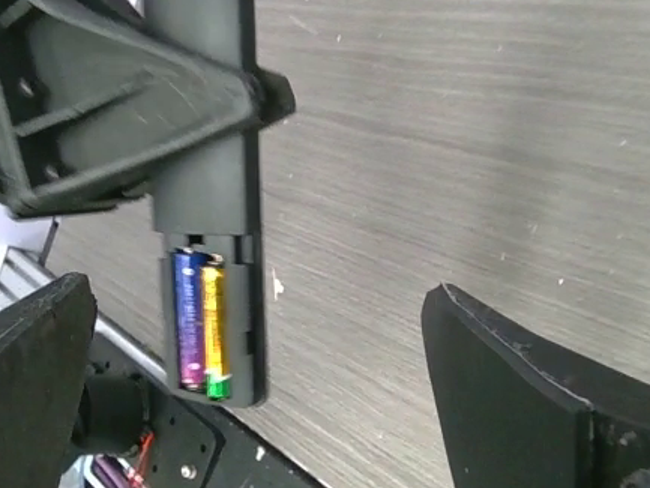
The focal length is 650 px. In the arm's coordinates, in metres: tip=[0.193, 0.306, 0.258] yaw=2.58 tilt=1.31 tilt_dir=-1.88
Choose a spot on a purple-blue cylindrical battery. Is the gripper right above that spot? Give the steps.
Purple-blue cylindrical battery: pixel (188, 259)
Where the gripper would land: (599, 375)
Error right in the picture ~ -0.051 m
Error up in the picture ~ 0.022 m
Picture right, in the arm's axes = (cos(yaw), sin(yaw)) = (cos(2.58), sin(2.58)) = (-0.846, 0.533)
Picture up, in the arm's axes = (-sin(yaw), cos(yaw)) = (-0.533, -0.846)
Move = error right * picture right + error up * picture up = -0.051 * (-0.846, 0.533) + 0.022 * (-0.533, -0.846) = (0.031, -0.046) m
Target = tip + move = (0.193, 0.306) + (0.031, -0.046) = (0.224, 0.260) m
Length of the move = sqrt(0.031**2 + (-0.046)**2) = 0.055 m
Lined up (within 0.02 m)? 0.055 >= 0.02, so no
